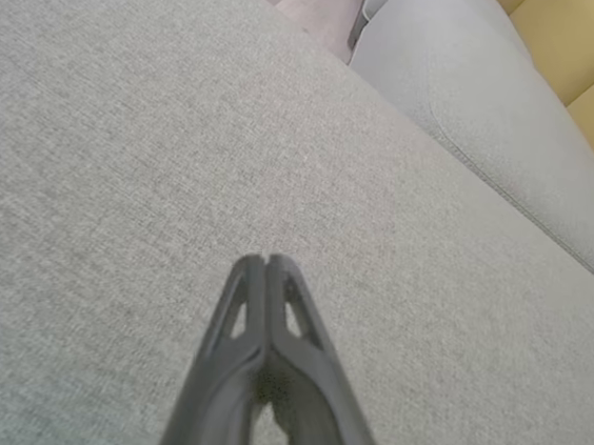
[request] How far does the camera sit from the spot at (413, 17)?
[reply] Approximately 45.0 in
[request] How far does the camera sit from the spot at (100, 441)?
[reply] Approximately 4.8 in
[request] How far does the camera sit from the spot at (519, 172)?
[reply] Approximately 26.4 in
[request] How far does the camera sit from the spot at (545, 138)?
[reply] Approximately 32.9 in
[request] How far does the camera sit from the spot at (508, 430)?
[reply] Approximately 8.7 in
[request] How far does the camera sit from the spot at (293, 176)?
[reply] Approximately 9.3 in
